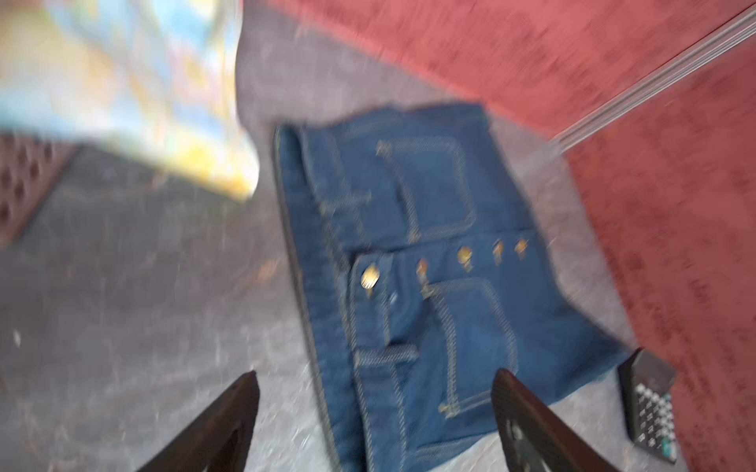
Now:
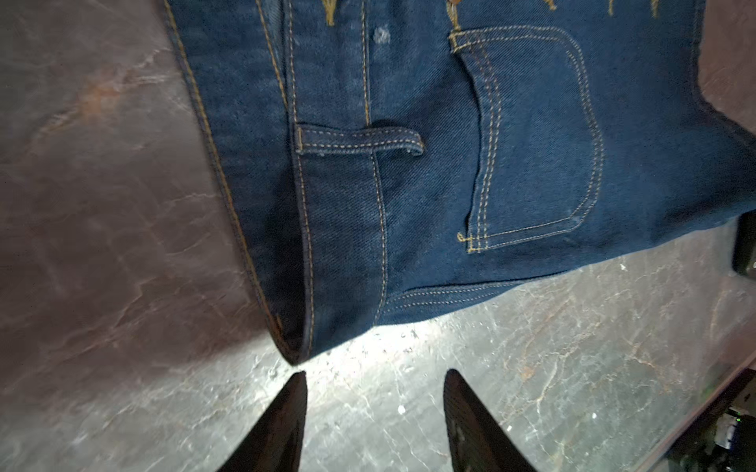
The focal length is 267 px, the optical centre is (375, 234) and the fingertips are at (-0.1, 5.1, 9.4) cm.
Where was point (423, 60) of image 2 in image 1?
[412, 306]
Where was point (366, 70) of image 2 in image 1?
[386, 315]
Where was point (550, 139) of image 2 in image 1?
[482, 337]
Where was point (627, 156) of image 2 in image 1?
[528, 339]
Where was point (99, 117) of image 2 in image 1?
[263, 280]
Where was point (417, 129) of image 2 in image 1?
[413, 342]
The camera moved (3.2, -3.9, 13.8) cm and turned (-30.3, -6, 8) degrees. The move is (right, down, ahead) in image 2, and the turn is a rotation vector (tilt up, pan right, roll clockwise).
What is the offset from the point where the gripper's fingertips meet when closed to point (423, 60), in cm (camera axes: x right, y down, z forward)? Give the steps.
Same point in image 1: (412, 306)
Lens distortion: small, but non-square pixels can throw off triangulation
Depth ≈ 13.7 cm
Right of the camera ≈ 2.5 cm
Down from the camera ≈ -8.4 cm
Offset = (right, down, depth) − fingertips = (2.5, -8.4, 13.7) − (-0.1, 5.1, 9.4) = (2.6, -13.5, 4.3) cm
Between the fingers? no
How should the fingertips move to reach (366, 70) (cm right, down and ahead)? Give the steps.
Same point in image 1: (386, 315)
Lens distortion: small, but non-square pixels can throw off triangulation
Depth ≈ 12.6 cm
Right of the camera ≈ -0.4 cm
Down from the camera ≈ -7.3 cm
Offset = (right, down, depth) − fingertips = (-0.4, -7.3, 12.6) − (-0.1, 5.1, 9.4) = (-0.3, -12.4, 3.2) cm
Between the fingers? no
